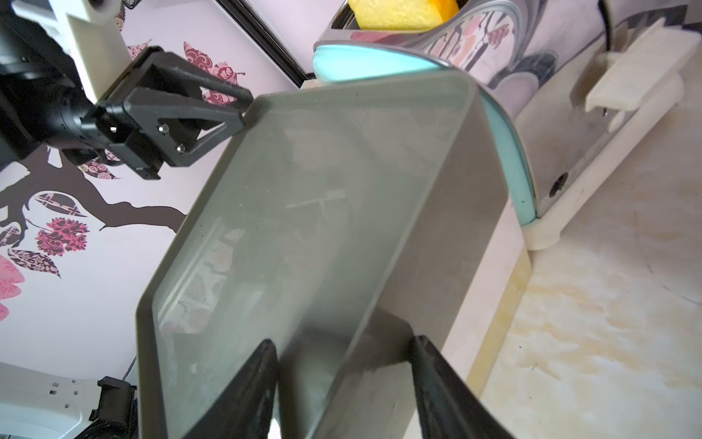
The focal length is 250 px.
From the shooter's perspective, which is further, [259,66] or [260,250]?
[259,66]

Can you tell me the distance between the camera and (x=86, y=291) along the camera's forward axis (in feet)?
2.00

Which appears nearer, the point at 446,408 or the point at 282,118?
the point at 446,408

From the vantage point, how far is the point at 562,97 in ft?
0.48

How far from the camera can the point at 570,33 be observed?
138 mm

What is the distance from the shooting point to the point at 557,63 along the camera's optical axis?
140 mm

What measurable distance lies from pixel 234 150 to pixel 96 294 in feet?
2.31

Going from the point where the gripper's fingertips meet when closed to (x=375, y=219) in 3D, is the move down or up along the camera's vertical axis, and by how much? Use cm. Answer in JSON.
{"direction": "up", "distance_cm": 4.9}

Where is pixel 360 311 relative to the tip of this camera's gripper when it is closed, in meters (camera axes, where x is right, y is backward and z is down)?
(0.006, -0.003, -0.014)

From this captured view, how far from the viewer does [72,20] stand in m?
0.16

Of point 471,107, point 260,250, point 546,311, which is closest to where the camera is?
point 471,107

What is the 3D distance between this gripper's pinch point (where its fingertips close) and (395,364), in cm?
2.0

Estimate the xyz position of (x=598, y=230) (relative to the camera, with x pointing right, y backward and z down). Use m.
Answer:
(0.220, -0.211, 0.014)

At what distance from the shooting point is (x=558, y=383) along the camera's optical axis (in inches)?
7.53

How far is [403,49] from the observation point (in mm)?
160

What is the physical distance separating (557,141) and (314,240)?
6.73 inches

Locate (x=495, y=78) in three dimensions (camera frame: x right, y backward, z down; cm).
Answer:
(8.6, -13.8, -7.1)

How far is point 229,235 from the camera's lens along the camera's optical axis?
166 mm

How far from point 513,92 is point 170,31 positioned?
70.9 centimetres

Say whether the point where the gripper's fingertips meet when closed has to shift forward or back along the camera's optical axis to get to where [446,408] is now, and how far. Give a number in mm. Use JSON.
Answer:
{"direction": "back", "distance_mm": 28}

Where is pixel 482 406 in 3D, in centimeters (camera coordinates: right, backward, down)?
(3.6, -6.3, 4.6)

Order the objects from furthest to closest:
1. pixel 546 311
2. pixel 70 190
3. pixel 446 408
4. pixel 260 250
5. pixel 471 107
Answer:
pixel 70 190 > pixel 546 311 > pixel 260 250 > pixel 471 107 > pixel 446 408

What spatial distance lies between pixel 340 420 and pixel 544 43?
197 millimetres

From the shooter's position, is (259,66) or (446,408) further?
(259,66)

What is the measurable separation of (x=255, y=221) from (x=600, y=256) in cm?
27.5

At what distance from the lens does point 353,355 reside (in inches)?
3.12

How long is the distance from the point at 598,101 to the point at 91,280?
0.93m
